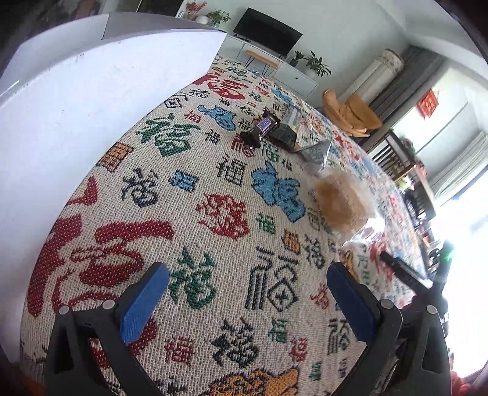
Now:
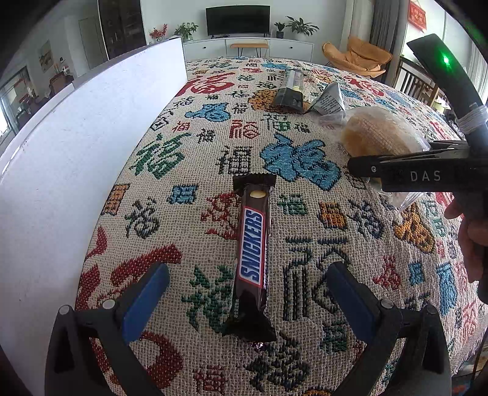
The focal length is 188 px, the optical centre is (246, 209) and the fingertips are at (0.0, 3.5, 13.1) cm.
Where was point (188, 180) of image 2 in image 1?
[190, 170]
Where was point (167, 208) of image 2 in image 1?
[168, 188]
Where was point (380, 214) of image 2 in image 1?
[324, 252]
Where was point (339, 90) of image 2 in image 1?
[329, 149]
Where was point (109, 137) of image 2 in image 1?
[137, 96]
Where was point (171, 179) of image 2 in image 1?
[176, 163]
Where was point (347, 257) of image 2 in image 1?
[296, 275]
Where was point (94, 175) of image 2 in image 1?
[108, 125]
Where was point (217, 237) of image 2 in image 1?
[206, 228]
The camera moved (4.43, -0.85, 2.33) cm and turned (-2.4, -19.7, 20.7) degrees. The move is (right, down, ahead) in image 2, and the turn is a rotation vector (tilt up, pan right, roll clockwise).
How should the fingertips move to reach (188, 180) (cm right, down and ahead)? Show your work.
Same point in image 1: (190, 170)
Lens distortion: small
Without the rotation = (190, 170) rotated by (2.4, 19.7, -20.7) degrees = (244, 174)
Shift in x = 244 - 188 = 56 px
Pixels from centre = 244 - 246 = -2 px
Depth = (focal length * move right - pixels from centre * move ahead) / shift = (188 * 4.43 - (-2) * 2.33) / 56 = (832.84 - (-4.66)) / 56 = 837.5 / 56 = 15.0 cm
Right of the camera: about -4.9 cm
Down from the camera: about -2.4 cm
From the fingertips = (right, down, depth) - fingertips = (-4.9, -2.4, 15.0) - (0.0, 3.5, 13.1) = (-4.9, -5.9, 1.9) cm
Between the fingers? no
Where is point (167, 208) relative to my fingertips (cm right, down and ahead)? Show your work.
Same point in image 1: (168, 188)
Lens distortion: small
Without the rotation = (168, 188) rotated by (2.4, 19.7, -20.7) degrees = (232, 198)
Shift in x = 232 - 167 = 65 px
Pixels from centre = 232 - 246 = -14 px
Depth = (focal length * move right - pixels from centre * move ahead) / shift = (188 * 4.43 - (-14) * 2.33) / 65 = (832.84 - (-32.62)) / 65 = 865.46 / 65 = 13.3 cm
Right of the camera: about -5.9 cm
Down from the camera: about -0.1 cm
From the fingertips = (right, down, depth) - fingertips = (-5.9, -0.1, 13.3) - (0.0, 3.5, 13.1) = (-5.9, -3.6, 0.2) cm
Between the fingers? no
